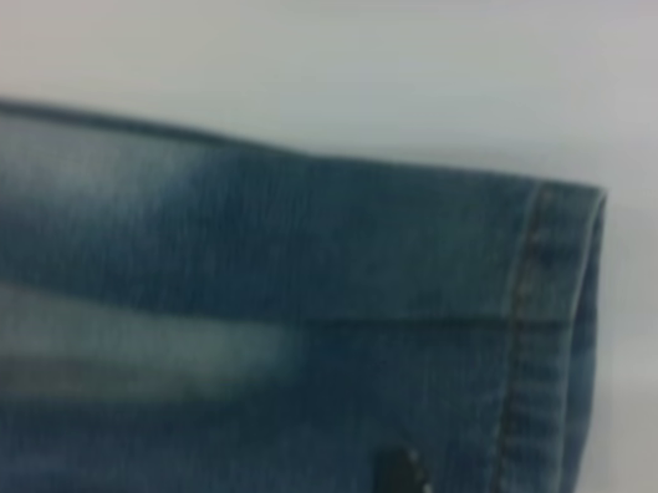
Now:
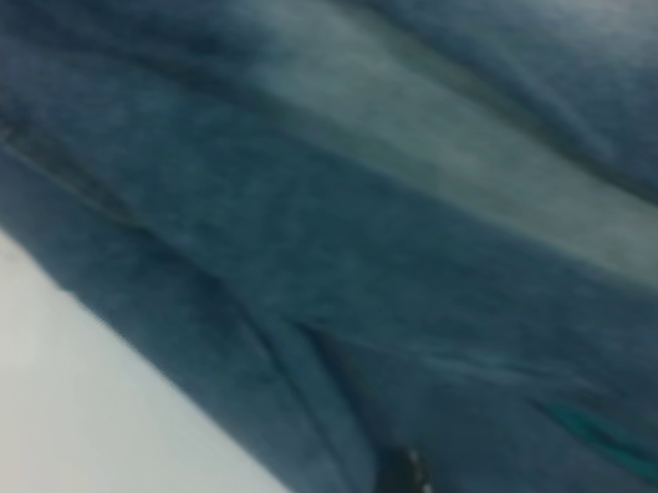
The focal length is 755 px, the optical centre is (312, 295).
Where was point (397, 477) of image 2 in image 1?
on the gripper
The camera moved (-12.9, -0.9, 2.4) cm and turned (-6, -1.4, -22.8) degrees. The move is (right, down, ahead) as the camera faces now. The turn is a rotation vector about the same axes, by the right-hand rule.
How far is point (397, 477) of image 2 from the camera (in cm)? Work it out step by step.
Match in image 1: it moves with the camera, so can't triangulate
Depth by eye ≈ 11.1 cm
